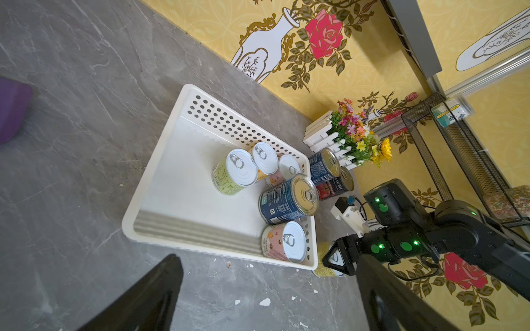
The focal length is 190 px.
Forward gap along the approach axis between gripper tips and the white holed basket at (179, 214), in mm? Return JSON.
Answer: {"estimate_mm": 184}
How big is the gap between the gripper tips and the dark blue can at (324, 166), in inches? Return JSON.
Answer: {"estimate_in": 17.0}
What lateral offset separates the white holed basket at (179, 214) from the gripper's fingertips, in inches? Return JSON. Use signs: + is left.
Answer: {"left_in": 5.9}
